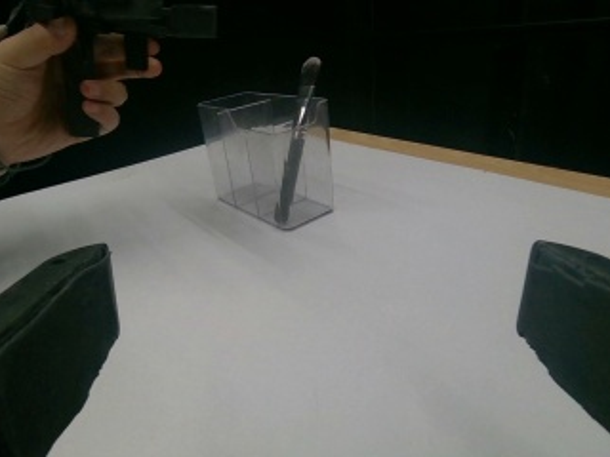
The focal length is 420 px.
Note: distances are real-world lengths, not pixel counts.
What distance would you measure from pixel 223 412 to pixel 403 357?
9.4cm

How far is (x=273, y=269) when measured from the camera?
0.306 meters

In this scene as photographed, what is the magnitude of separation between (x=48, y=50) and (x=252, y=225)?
0.205 metres

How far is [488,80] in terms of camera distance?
1194mm

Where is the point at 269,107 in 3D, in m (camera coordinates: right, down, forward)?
(-0.034, -0.115, 0.394)

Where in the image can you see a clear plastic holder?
(258, 160)

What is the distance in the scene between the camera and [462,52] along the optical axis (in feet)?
3.827

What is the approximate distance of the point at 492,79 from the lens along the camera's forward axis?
3.908 feet

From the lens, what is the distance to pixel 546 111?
1212mm

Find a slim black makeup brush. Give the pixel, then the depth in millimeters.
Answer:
[292, 143], 323 millimeters

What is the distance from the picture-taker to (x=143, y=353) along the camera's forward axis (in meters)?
0.236

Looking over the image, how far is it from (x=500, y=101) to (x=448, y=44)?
22.3 cm

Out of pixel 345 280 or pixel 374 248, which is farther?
pixel 374 248

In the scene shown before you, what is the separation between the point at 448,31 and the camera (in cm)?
114.1

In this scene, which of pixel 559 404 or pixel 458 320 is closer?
pixel 559 404

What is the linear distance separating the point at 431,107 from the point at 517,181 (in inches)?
35.78

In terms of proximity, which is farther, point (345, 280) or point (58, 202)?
point (58, 202)

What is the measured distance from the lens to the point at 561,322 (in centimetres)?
8.3

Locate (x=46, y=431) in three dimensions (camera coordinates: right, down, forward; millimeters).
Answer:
(-40, 32, 62)
